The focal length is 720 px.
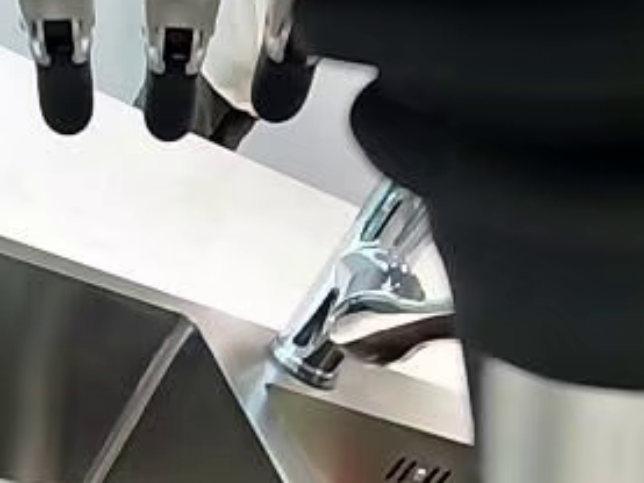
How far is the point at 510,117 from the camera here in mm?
56

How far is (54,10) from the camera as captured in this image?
15.9cm

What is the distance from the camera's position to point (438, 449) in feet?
1.44

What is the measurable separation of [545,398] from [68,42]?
0.15 metres

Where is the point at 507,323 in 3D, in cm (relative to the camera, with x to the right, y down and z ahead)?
(1.5, 0.7, 6.6)

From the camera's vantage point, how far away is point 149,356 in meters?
0.40

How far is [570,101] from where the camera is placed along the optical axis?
53 mm

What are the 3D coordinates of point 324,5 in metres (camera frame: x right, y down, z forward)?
(0.000, -0.020, 0.063)

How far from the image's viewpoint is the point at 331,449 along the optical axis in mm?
408

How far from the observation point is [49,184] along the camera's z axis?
1.703 ft

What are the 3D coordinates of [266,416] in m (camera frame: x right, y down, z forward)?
(-0.028, 0.088, 0.357)

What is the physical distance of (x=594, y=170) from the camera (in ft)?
0.18

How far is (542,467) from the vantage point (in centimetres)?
7.6
